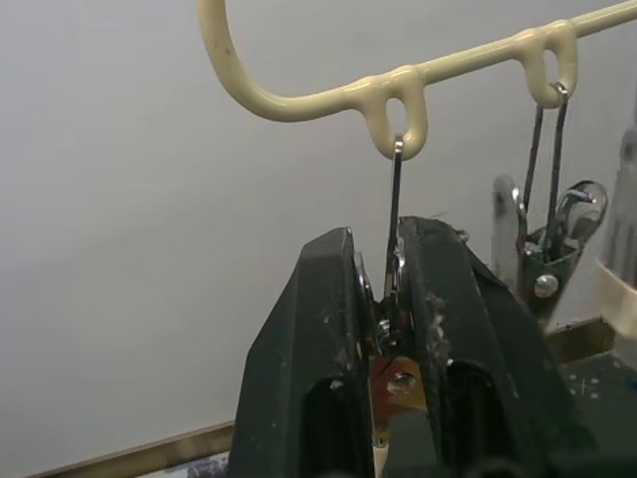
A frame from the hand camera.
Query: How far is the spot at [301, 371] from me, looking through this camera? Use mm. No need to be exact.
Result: 68 mm
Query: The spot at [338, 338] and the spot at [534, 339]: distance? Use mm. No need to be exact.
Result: 26 mm
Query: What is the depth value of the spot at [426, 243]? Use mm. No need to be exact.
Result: 90 mm
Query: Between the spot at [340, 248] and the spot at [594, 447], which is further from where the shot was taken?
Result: the spot at [340, 248]
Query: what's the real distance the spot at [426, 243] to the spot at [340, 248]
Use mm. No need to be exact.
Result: 15 mm
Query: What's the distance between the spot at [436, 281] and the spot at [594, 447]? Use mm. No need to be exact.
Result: 28 mm
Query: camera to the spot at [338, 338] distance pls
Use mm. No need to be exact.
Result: 71 mm
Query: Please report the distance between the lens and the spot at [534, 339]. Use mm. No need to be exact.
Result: 71 mm
